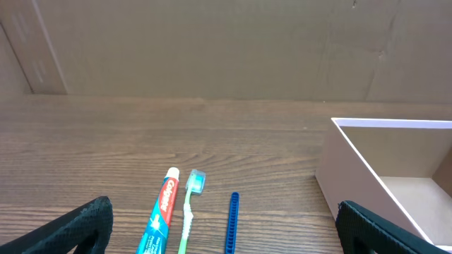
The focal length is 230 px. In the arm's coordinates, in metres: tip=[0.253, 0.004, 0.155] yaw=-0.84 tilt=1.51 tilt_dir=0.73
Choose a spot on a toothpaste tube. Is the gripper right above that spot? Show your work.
Toothpaste tube: at (152, 243)
Going straight down, the gripper lands: below the image
Error right in the image ≈ -0.073 m
Error up in the image ≈ 0.084 m
Image right, in the arm's axes = (cos(yaw), sin(yaw)) = (cos(-0.84), sin(-0.84)) = (0.667, -0.745)
Image up, in the arm's axes = (-sin(yaw), cos(yaw)) = (0.745, 0.667)
Move = error right · image right + error up · image up = -0.073 · (0.667, -0.745) + 0.084 · (0.745, 0.667) = (0.014, 0.110) m
Target = tip + move = (0.253, 0.004) + (0.014, 0.110) = (0.267, 0.114) m
Length of the move = √(0.014² + 0.110²) = 0.111 m
Lined up (within 0.02 m)? 0.111 ≥ 0.02, so no
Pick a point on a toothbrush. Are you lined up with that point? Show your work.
Toothbrush: at (196, 178)
Going straight down, the gripper lands: below the image
Error right in the image ≈ -0.037 m
Error up in the image ≈ 0.186 m
Image right, in the arm's axes = (cos(yaw), sin(yaw)) = (cos(-0.84), sin(-0.84)) = (0.667, -0.745)
Image up, in the arm's axes = (-sin(yaw), cos(yaw)) = (0.745, 0.667)
Move = error right · image right + error up · image up = -0.037 · (0.667, -0.745) + 0.186 · (0.745, 0.667) = (0.114, 0.152) m
Target = tip + move = (0.253, 0.004) + (0.114, 0.152) = (0.367, 0.156) m
Length of the move = √(0.114² + 0.152²) = 0.190 m
Lined up (within 0.02 m)? 0.190 ≥ 0.02, so no
